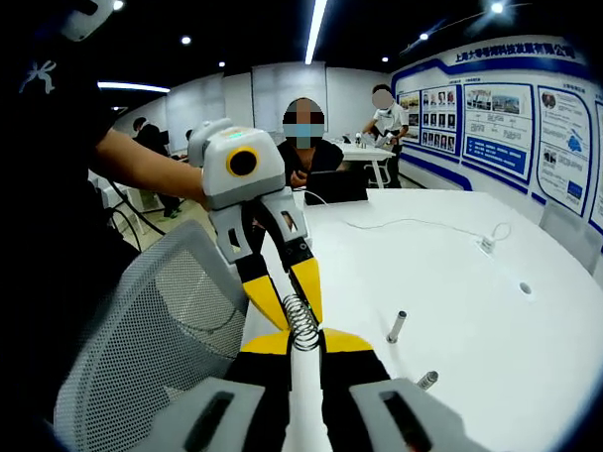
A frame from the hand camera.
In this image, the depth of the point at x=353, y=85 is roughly 387 centimetres.
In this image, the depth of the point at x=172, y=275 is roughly 24 centimetres.
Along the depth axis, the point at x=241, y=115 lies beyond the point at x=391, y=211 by 346 centimetres.
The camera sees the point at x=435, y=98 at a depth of 237 centimetres.
